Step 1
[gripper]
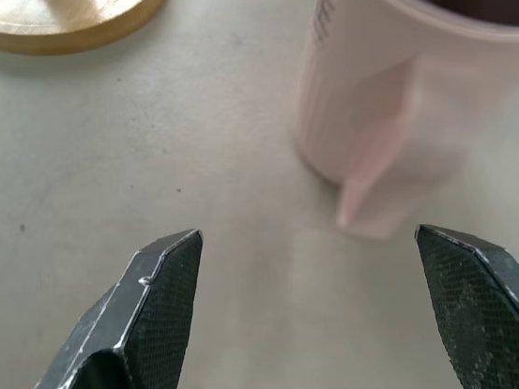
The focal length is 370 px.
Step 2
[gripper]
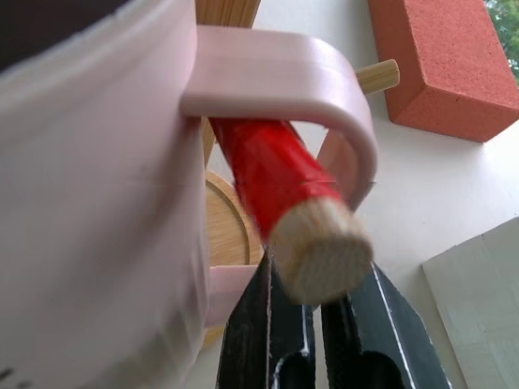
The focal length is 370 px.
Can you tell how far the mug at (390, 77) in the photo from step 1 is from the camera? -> 10.2 centimetres
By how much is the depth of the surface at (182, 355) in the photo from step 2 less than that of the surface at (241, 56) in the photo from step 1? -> 9.7 centimetres
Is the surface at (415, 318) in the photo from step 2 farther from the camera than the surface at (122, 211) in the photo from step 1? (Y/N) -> N
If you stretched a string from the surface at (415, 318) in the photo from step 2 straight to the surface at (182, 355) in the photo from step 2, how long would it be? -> 6.2 centimetres
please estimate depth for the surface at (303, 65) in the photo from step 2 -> 6.2 centimetres
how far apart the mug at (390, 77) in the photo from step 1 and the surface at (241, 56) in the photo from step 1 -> 11.2 centimetres
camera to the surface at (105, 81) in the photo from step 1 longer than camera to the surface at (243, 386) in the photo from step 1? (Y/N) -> Y
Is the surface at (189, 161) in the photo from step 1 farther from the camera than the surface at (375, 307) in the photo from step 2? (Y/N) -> Y
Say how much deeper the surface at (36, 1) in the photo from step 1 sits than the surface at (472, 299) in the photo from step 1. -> 11.8 centimetres
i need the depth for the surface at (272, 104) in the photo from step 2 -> 5.6 centimetres
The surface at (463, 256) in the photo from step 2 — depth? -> 24.1 centimetres
